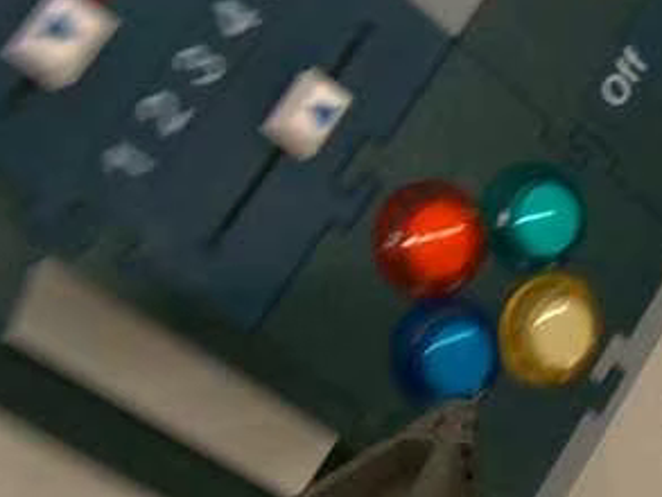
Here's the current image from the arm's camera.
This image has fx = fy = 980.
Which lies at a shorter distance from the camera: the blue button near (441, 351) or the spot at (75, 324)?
blue button near (441, 351)
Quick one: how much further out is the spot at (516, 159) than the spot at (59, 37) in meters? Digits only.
0.049
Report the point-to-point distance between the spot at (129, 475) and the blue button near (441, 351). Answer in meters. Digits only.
0.088
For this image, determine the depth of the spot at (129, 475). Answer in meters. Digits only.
0.269
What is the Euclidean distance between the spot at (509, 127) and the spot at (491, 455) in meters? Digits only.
0.096
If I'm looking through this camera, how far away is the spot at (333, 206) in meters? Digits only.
0.265
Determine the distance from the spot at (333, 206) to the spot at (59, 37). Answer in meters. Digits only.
0.078
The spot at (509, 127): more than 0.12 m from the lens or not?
yep
